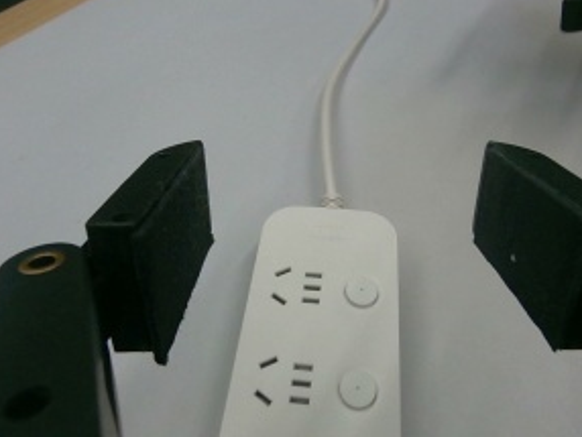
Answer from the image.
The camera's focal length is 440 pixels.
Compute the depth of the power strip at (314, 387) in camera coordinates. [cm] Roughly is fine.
18 cm
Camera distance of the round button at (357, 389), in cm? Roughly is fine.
18 cm
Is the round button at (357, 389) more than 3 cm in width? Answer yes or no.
no
